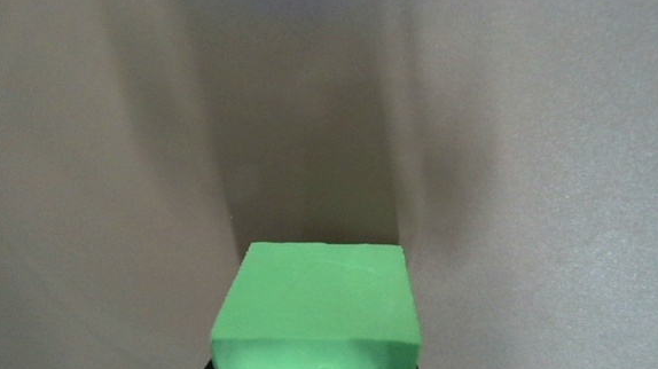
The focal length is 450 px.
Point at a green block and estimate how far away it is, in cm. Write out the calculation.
Position in the image: (315, 332)
Edges: (214, 362), (416, 362)
Apparent span = 416 − 214 = 202 px
True span ≈ 5.7 cm
Depth = focal length × true span ÷ apparent span = 450 × 5.7 ÷ 202 = 12.7 cm
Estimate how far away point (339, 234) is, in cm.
18.5
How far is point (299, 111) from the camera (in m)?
0.171
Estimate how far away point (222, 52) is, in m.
0.171
